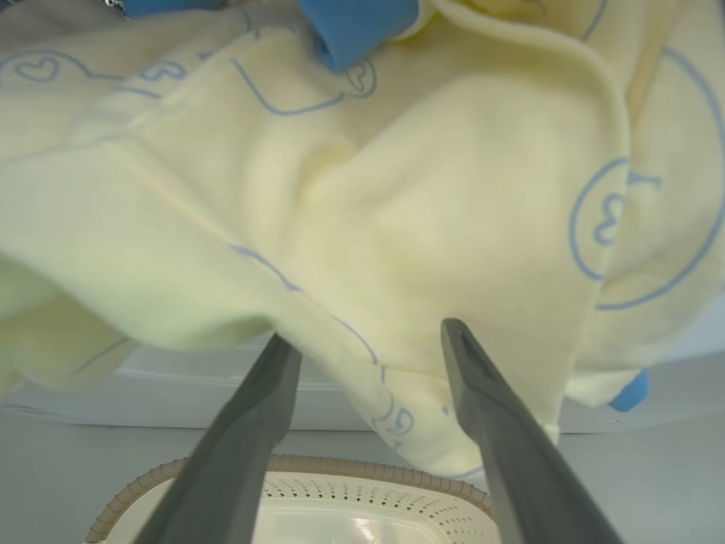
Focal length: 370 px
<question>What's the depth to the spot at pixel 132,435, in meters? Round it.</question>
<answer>That's 0.34 m.</answer>
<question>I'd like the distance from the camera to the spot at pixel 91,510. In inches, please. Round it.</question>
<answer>The depth is 13 in.</answer>
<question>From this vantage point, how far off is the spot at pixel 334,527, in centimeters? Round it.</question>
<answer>It's roughly 30 cm from the lens.</answer>
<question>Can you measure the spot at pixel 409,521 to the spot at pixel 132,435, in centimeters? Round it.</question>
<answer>I get 27 cm.</answer>
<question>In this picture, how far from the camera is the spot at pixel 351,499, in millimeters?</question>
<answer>Its depth is about 276 mm.</answer>
